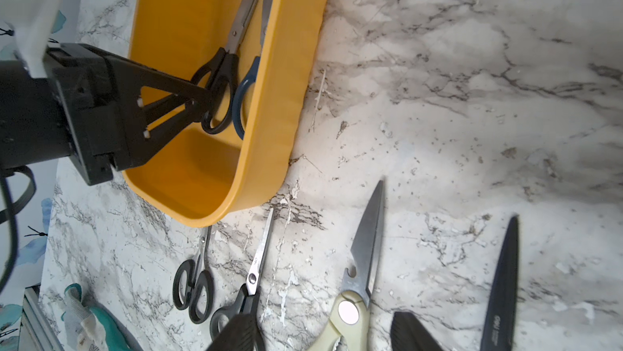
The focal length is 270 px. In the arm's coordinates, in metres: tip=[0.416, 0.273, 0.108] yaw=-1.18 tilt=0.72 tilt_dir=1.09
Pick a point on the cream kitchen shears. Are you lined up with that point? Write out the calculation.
Cream kitchen shears: at (343, 335)
Going straight down, the gripper lands at: (389, 268)
Offset right in the image ~ -0.030 m
Offset up in the image ~ -0.045 m
Image right, in the arm's axes = (cos(yaw), sin(yaw)) = (cos(-1.18), sin(-1.18)) = (0.381, -0.925)
Image up, in the arm's axes = (-sin(yaw), cos(yaw)) = (0.925, 0.381)
Move = offset right * image right + offset up * image up = -0.030 * (0.381, -0.925) + (-0.045) * (0.925, 0.381) = (-0.053, 0.011) m
New position = tip + move = (0.416, 0.273) + (-0.053, 0.011) = (0.363, 0.284) m
Distance to move = sqrt((-0.053)**2 + 0.011**2) = 0.054 m
Lined up (within 0.02 m)? 0.054 >= 0.02, so no
